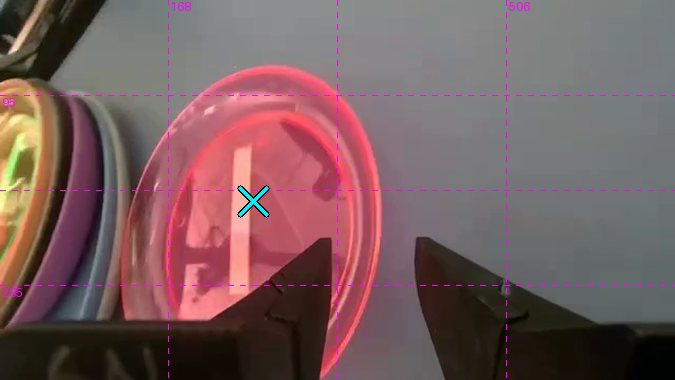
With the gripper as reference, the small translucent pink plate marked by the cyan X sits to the left.
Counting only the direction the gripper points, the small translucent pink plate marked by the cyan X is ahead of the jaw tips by 2.0 in.
